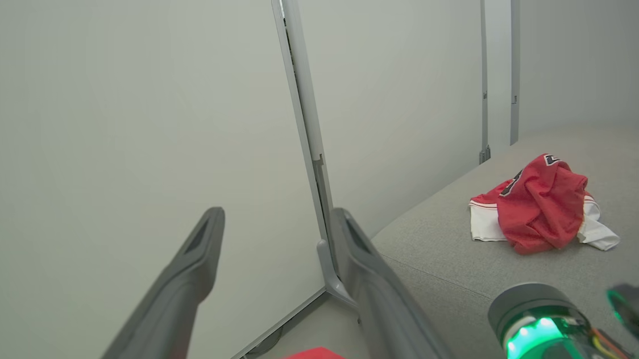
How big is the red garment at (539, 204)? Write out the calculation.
Actual size ≈ 13.1 cm
Endpoints: (519, 172), (565, 245)
Size in the image = sqrt((565 - 519)^2 + (245 - 172)^2) = 86 px
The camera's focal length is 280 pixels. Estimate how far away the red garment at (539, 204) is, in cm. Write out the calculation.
Depth = focal length * actual size / size in the image = 280 * 13.1 / 86 = 42.7 cm
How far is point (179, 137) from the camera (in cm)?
59.3
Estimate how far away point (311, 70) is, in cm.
76.4
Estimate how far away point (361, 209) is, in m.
0.97
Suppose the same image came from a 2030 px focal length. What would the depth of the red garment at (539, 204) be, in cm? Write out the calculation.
Depth = focal length * actual size / size in the image = 2030 * 13.1 / 86 = 309.2 cm
